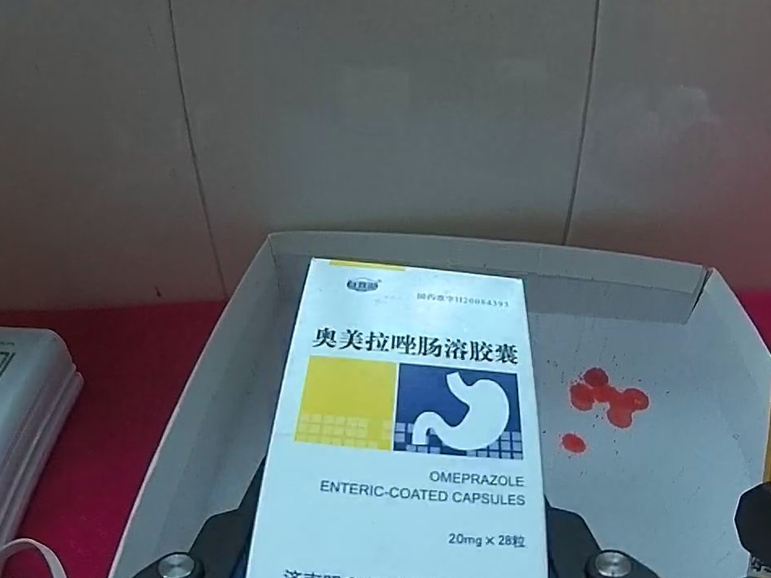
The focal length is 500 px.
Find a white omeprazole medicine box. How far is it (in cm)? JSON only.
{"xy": [400, 519], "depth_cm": 7.8}
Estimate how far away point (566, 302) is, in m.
0.264
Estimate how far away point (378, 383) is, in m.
0.094
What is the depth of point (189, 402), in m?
0.174
